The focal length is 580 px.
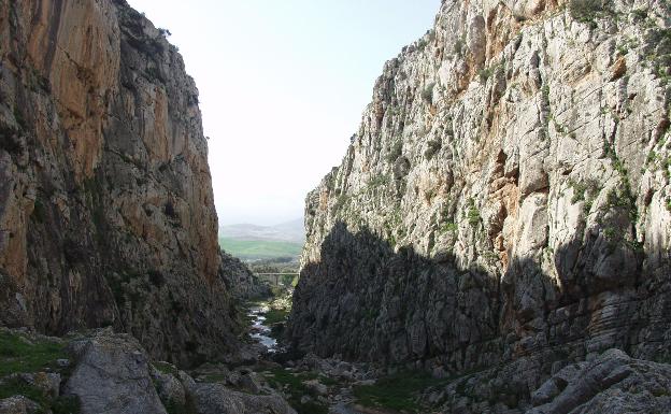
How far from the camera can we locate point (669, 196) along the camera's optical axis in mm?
33750

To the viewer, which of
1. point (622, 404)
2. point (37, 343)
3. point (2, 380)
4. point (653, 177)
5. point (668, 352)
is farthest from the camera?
point (653, 177)

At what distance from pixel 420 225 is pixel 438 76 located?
68.6 feet

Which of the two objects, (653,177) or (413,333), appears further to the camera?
(413,333)

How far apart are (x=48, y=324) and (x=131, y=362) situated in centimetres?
1795

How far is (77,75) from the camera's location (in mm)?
51781

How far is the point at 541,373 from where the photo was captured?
3784cm

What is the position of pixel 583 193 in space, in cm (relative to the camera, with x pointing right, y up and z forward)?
(1741, 98, 4050)

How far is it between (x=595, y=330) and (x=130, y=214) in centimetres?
4423

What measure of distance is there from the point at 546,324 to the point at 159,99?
52.6 metres

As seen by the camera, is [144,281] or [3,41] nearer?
[3,41]

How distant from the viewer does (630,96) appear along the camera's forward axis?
131 ft

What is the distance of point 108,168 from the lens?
191 feet

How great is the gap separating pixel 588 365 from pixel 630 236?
20.8 metres

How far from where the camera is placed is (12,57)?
3844cm

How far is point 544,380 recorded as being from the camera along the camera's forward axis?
37281 millimetres

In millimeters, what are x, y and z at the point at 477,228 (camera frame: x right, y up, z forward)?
(13372, -2018, 54125)

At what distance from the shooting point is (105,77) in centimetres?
5772

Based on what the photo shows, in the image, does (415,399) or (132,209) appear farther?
(132,209)

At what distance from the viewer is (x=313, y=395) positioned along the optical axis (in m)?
49.6

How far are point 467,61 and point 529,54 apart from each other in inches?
572

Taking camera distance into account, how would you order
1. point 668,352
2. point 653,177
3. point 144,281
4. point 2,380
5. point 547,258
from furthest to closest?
point 144,281 > point 547,258 > point 653,177 > point 668,352 > point 2,380

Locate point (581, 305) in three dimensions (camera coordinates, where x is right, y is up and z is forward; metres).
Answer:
(16.32, -6.57, 38.31)
